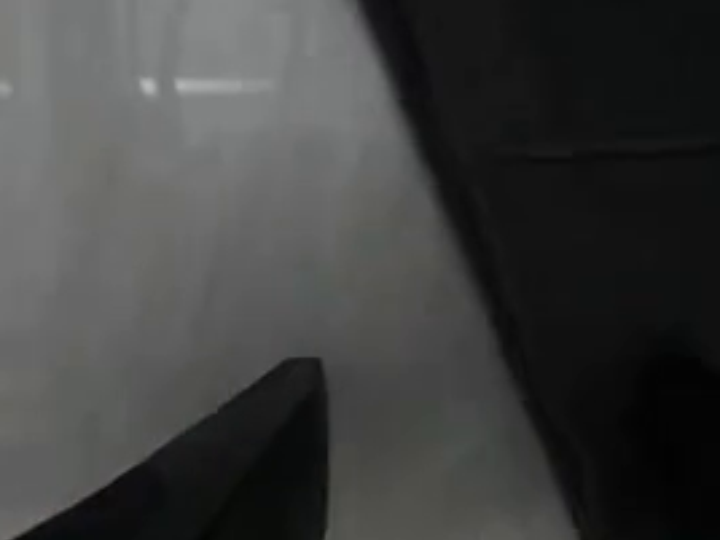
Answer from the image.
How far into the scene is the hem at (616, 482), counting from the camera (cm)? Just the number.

10.5

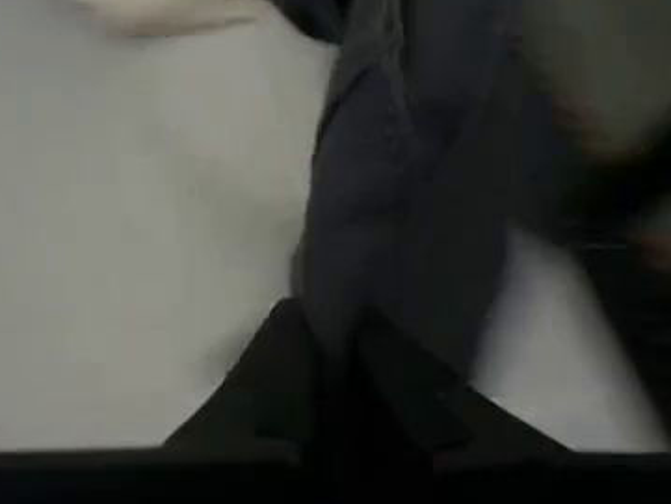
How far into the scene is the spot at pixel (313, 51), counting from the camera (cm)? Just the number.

59.3

